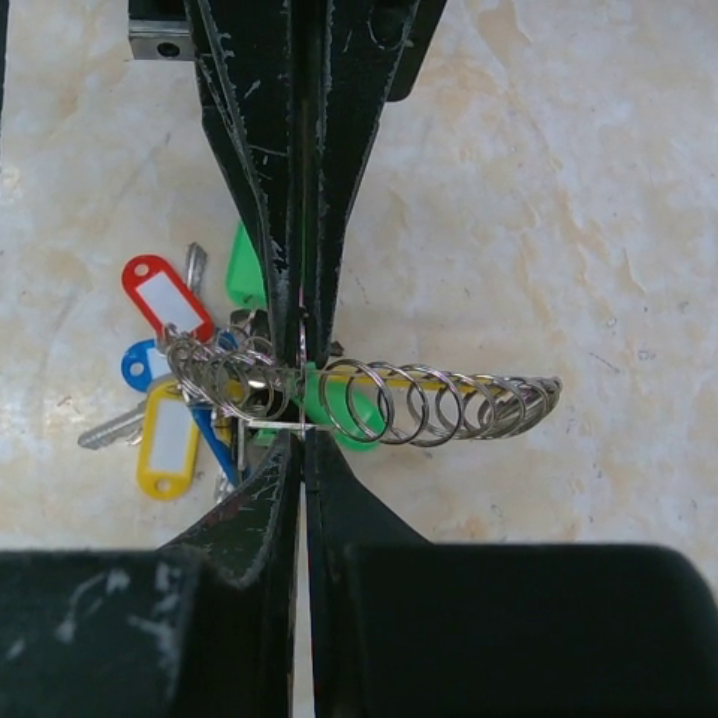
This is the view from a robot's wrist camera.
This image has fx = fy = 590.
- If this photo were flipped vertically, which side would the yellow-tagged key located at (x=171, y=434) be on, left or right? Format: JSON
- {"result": "left"}
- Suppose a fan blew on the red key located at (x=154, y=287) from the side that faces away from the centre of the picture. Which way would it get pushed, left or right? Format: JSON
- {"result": "right"}
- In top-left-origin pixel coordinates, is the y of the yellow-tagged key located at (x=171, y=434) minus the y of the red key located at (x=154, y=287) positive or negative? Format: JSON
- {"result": "positive"}
